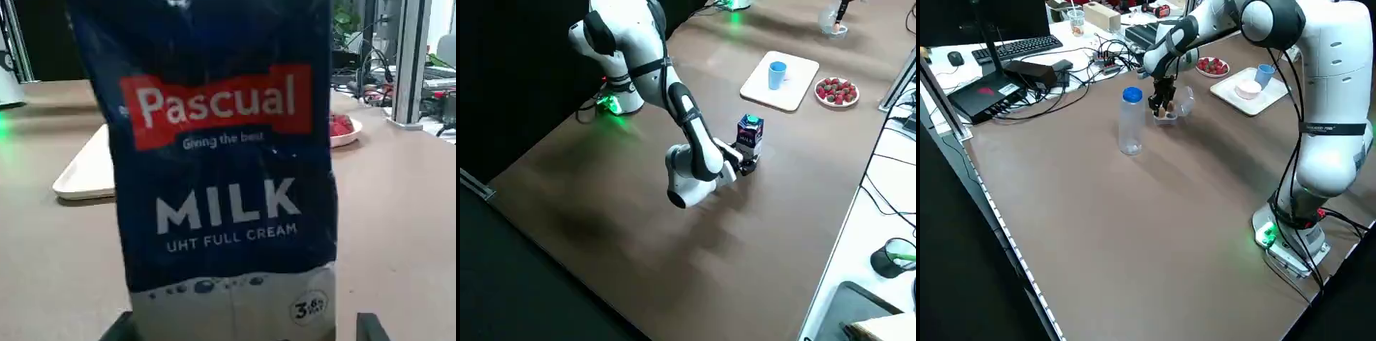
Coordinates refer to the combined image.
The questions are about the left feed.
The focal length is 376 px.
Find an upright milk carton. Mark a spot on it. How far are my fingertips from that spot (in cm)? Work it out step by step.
Where the fingertips would meet: pixel (252, 317), depth ≈ 15.6 cm
Upright milk carton: pixel (224, 194), depth ≈ 11.2 cm
Ahead = object depth - fingertip depth = 11.2 - 15.6 = -4.4 cm
Right of the fingertips ≈ -0.6 cm
Down from the fingertips ≈ -5.2 cm
Total distance = sqrt(ahead^2 + right^2 + down^2) = sqrt((-4.4)^2 + (-0.6)^2 + (-5.2)^2) = 6.8 cm
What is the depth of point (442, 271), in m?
0.30
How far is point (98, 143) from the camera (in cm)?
64.0
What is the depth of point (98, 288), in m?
0.29
